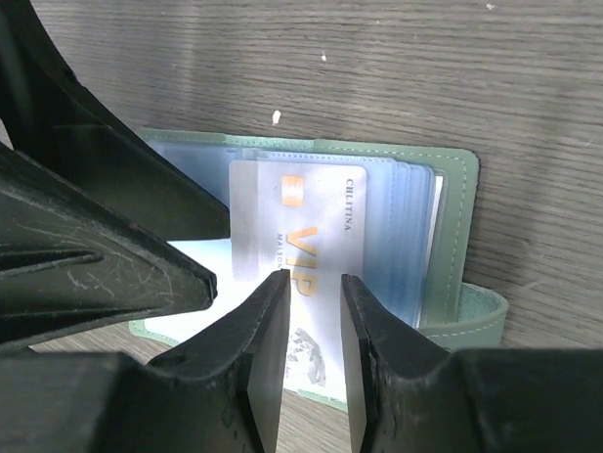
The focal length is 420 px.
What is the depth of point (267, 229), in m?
0.162
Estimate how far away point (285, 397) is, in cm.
18.6
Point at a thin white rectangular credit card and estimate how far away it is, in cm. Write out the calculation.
Pixel: (298, 201)
Edges: (289, 387), (298, 163)
Span in the image = √((298 − 289)² + (387 − 163)²) = 224 px
Actual span ≈ 9.0 cm
Distance = focal length × actual span ÷ span in the image = 420 × 9.0 ÷ 224 = 16.9 cm
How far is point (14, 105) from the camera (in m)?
0.146
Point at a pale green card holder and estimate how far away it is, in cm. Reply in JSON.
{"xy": [465, 308], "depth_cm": 13.7}
